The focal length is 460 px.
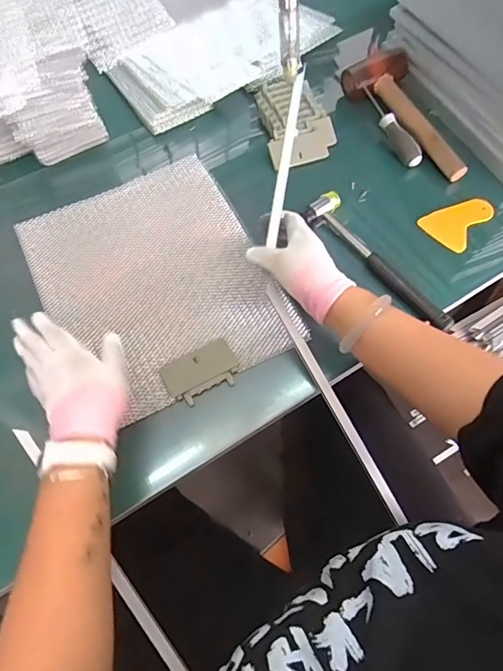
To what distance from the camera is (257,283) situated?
584 mm

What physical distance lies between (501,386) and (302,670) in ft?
0.953

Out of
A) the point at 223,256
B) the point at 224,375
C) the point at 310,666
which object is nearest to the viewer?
the point at 310,666

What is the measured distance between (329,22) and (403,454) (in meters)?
0.691

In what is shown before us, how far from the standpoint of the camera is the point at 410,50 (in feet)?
2.336

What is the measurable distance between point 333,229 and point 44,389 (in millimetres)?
409

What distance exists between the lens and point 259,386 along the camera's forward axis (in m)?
0.540

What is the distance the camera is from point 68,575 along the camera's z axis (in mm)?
358

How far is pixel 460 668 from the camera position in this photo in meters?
0.236

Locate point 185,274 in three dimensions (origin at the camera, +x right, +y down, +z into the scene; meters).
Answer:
(-0.086, -0.079, 0.599)

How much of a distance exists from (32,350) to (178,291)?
0.611ft

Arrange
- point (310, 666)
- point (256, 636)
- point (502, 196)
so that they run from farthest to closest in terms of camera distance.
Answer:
point (502, 196) > point (256, 636) > point (310, 666)

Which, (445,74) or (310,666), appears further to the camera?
(445,74)

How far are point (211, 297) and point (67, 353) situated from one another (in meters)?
0.192

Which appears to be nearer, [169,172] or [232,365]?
[232,365]

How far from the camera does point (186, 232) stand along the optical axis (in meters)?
0.628

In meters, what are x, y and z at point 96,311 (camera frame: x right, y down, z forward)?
(-0.196, -0.030, 0.578)

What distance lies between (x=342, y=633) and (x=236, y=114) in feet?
2.264

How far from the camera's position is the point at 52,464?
1.284 feet

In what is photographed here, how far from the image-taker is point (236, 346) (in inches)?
21.68

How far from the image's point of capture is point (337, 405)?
51.9cm

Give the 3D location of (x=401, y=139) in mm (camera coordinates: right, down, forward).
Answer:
(219, -285, 671)

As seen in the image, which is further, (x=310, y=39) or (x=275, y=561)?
(x=310, y=39)
